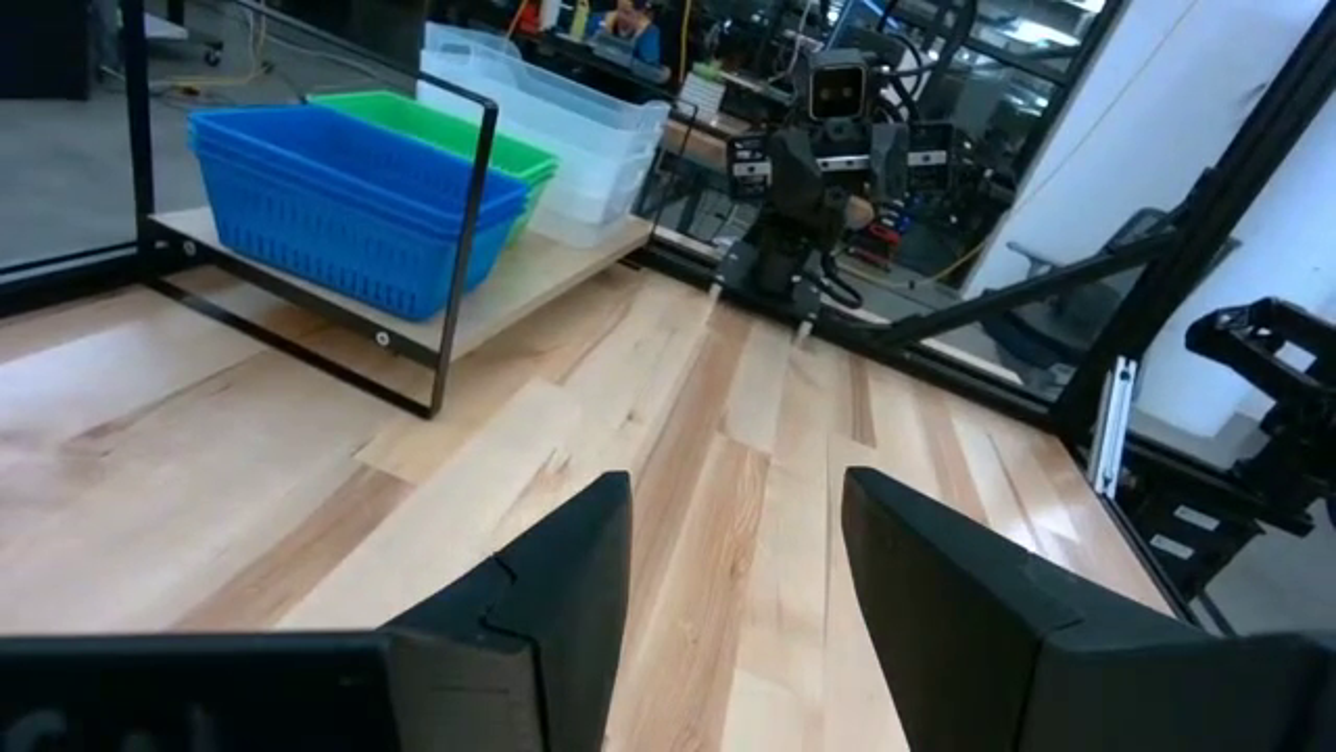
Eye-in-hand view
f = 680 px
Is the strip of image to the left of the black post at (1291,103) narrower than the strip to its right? no
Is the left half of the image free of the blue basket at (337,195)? no
